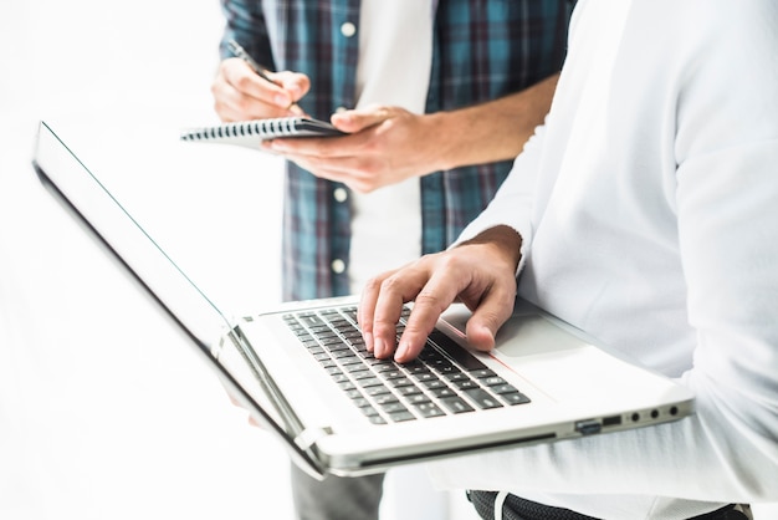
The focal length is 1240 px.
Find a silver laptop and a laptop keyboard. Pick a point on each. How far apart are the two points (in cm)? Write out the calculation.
Silver laptop: at (367, 391), depth: about 76.1 cm
Laptop keyboard: at (400, 381), depth: about 77.6 cm
Offset across the image: about 2.1 cm
Depth offset = 77.6 - 76.1 = 1.5 cm
Total distance = sqrt(offset across the image^2 + depth offset^2) = sqrt(2.1^2 + 1.5^2) = 2.6 cm
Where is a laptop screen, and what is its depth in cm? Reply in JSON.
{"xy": [168, 286], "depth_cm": 74.7}
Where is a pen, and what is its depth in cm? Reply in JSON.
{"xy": [252, 64], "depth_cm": 136.4}
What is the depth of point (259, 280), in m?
1.726
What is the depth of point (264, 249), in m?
1.731
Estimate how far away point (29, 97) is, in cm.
156.6
